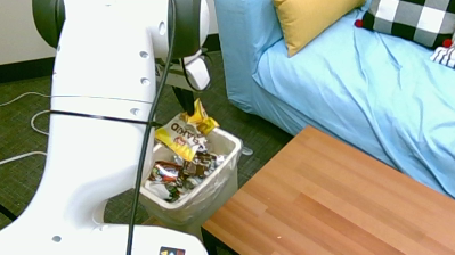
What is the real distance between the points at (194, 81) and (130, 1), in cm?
52.2
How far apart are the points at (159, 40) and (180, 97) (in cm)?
61.0
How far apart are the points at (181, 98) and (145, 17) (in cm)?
62.8
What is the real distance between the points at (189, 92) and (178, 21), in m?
0.609
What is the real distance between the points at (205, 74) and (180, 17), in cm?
52.3
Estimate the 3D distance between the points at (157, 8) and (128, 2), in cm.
3.5
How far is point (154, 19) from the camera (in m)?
0.551
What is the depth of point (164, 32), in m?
0.560
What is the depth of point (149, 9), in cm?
54.7
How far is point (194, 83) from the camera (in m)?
1.075
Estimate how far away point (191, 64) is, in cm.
105.0
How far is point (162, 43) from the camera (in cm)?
57.2
